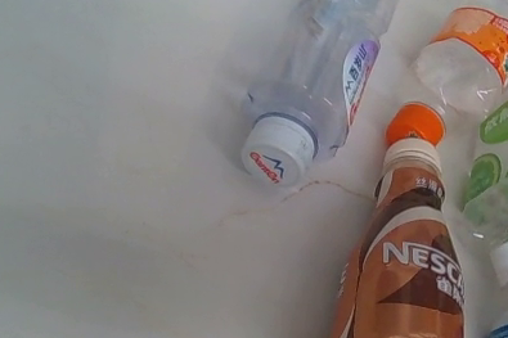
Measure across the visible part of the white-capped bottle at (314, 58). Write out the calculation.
Real span ≈ 4.8 cm
Edge pixels: (280, 45), (367, 79)
Span in pixels = √((367 - 280)² + (79 - 45)²) = 93 px
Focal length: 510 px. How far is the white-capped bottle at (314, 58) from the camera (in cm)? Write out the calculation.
Distance from the camera = focal length × real span / span in pixels = 510 × 4.8 / 93 = 26.3 cm
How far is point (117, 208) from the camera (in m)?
0.226
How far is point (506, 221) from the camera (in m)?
0.275
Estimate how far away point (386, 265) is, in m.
0.213
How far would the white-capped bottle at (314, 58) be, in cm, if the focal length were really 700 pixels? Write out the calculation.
Distance from the camera = focal length × real span / span in pixels = 700 × 4.8 / 93 = 36.1 cm
